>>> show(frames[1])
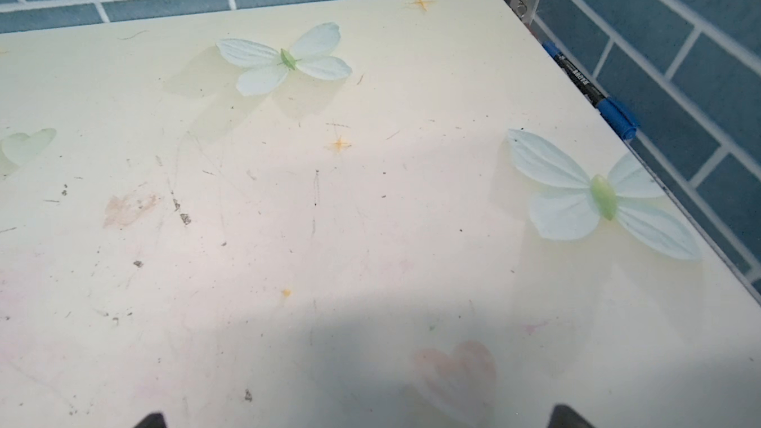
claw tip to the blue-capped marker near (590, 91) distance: 0.321 metres
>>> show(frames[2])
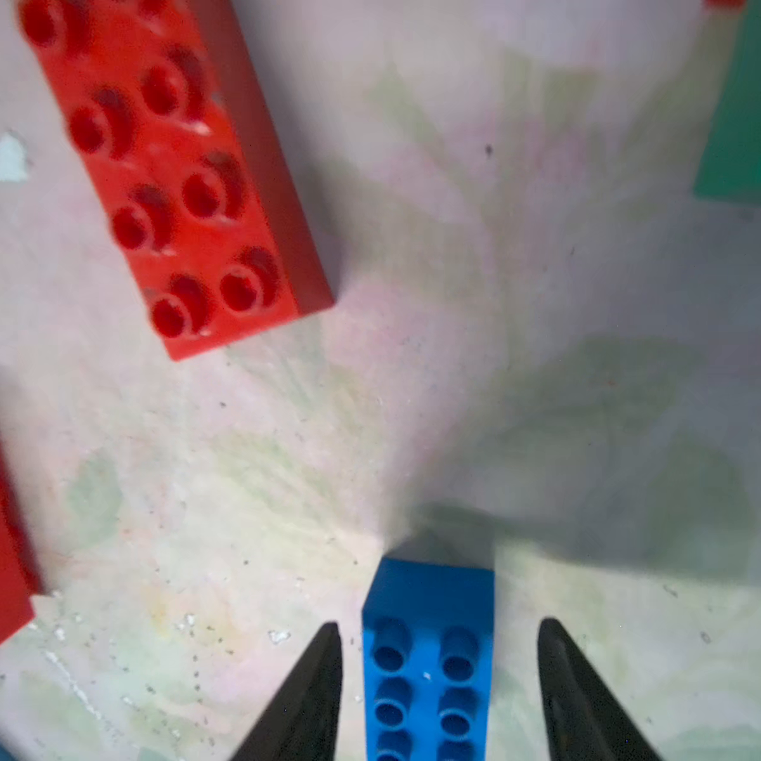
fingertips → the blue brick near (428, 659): 0.008 metres
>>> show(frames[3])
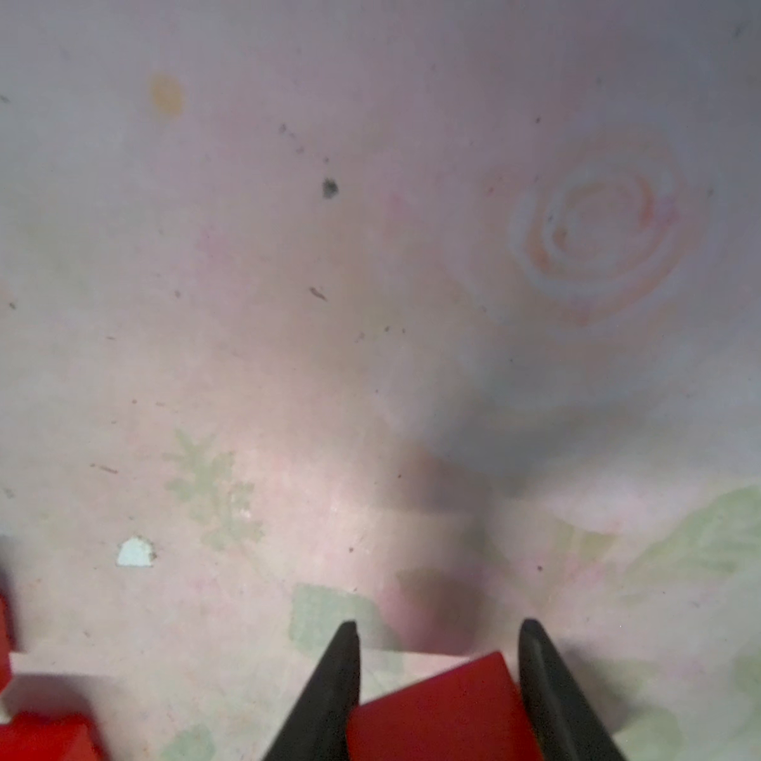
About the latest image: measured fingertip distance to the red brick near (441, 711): 0.017 metres
